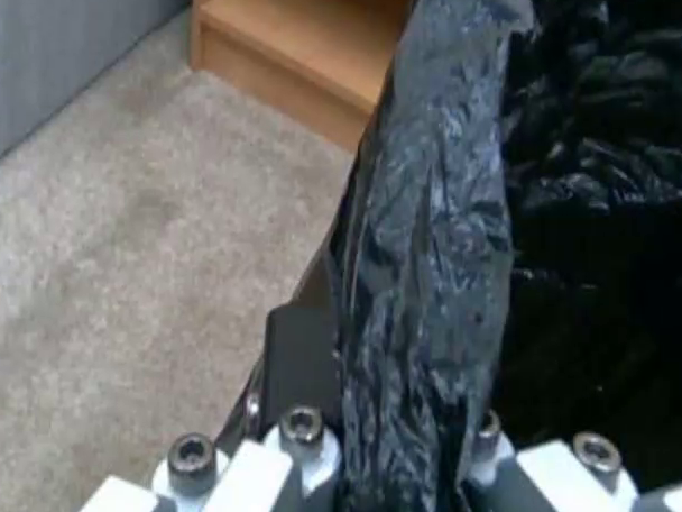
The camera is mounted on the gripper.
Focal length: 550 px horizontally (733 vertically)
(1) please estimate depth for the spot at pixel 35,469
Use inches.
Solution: Roughly 15.1 in
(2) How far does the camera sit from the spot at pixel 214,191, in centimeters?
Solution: Roughly 61.0 cm
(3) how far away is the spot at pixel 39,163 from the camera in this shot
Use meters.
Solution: Roughly 0.566 m
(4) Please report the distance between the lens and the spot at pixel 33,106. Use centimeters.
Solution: Roughly 57.1 cm
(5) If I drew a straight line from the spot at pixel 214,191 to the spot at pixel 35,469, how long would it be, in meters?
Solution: Roughly 0.298 m
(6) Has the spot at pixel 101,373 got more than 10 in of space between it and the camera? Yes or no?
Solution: Yes
